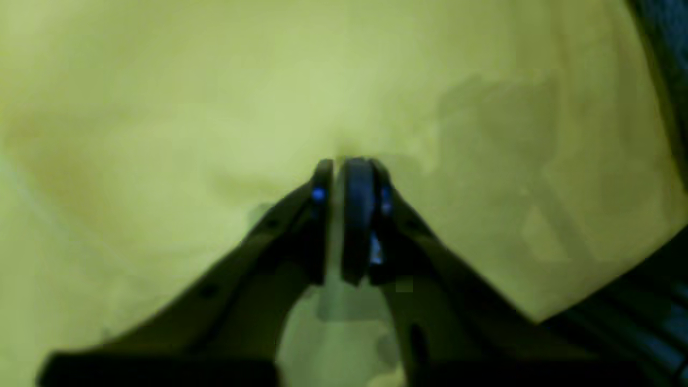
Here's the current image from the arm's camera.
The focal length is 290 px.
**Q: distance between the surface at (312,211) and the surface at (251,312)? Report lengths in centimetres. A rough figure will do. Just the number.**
4

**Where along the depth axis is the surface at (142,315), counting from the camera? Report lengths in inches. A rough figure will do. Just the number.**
5

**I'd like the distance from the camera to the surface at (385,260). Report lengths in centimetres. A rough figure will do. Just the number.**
9

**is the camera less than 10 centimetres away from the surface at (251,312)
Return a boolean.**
true

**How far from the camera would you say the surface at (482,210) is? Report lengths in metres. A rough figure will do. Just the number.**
0.13

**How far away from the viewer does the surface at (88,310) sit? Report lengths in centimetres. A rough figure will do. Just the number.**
13

